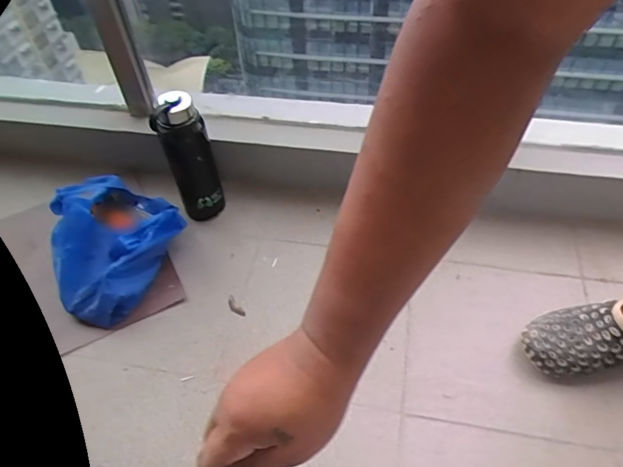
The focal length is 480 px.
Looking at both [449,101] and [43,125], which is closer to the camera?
[449,101]

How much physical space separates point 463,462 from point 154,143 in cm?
86.5

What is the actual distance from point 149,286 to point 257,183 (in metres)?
0.31

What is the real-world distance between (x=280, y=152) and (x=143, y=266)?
1.144 ft

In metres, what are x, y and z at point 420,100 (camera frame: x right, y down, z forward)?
(0.061, -0.075, 0.270)

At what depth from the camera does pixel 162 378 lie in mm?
778

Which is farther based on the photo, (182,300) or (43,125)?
(43,125)

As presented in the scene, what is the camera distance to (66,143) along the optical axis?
1087 millimetres

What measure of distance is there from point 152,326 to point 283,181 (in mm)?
391

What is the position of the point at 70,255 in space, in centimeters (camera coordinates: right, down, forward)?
(-42.9, 3.9, 85.4)

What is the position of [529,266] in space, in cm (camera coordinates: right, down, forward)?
(40.9, 6.2, 89.9)

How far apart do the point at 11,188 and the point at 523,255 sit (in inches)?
43.93

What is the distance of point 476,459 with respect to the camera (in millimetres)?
687

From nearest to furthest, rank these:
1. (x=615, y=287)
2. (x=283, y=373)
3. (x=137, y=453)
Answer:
1. (x=283, y=373)
2. (x=137, y=453)
3. (x=615, y=287)

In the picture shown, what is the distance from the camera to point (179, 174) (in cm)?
91.3

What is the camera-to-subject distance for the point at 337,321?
1.037 ft

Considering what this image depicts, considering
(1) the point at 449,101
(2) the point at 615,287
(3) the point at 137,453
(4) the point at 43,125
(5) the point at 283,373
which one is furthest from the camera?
(4) the point at 43,125

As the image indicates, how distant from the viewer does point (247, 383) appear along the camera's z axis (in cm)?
32.4

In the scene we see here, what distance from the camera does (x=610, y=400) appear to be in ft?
2.41

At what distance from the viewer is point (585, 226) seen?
3.109 feet

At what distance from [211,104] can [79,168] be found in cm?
38.5

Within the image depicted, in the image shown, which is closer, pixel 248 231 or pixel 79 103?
pixel 248 231

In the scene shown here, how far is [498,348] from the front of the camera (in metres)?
0.80
